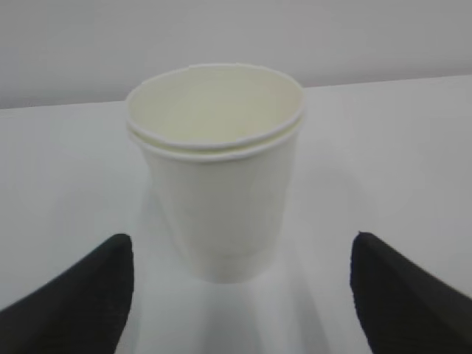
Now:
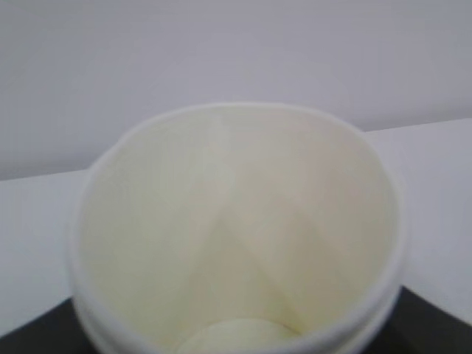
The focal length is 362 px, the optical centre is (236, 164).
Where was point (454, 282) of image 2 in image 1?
[409, 200]
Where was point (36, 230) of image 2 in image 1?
[72, 146]
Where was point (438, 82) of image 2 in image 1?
[437, 38]
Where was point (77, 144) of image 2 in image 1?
[103, 79]
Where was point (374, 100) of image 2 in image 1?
[375, 52]
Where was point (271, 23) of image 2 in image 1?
out of view
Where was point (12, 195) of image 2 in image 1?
[50, 118]
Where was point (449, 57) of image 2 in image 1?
[449, 13]
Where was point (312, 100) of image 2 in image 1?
[316, 49]
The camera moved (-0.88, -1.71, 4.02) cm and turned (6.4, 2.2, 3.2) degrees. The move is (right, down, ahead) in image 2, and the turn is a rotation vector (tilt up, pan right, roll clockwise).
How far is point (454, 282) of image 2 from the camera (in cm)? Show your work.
Match in image 1: (409, 200)
Lens distortion: small
Without the rotation = (409, 200) rotated by (-6.4, -2.2, -3.2) degrees = (398, 231)
Shift in x = 398 - 454 = -56 px
Pixels from centre = 398 - 236 = 162 px
Depth = (focal length · move right - pixels from centre · move ahead) / shift = (362 · (-0.88) - 162 · 4.02) / (-56) = (-318.56 - 651.24) / (-56) = -969.8 / (-56) = 17.3 cm
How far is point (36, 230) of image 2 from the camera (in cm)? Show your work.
Match in image 1: (72, 146)
Lens distortion: small
Without the rotation = (72, 146) rotated by (-6.4, -2.2, -3.2) degrees = (55, 196)
Shift in y = 196 - 230 = -34 px
Pixels from centre = 196 - 164 = 32 px
Depth = (focal length · move down - pixels from centre · move ahead) / shift = (362 · (-1.71) - 32 · 4.02) / (-34) = (-619.02 - 128.64) / (-34) = -747.66 / (-34) = 22.0 cm
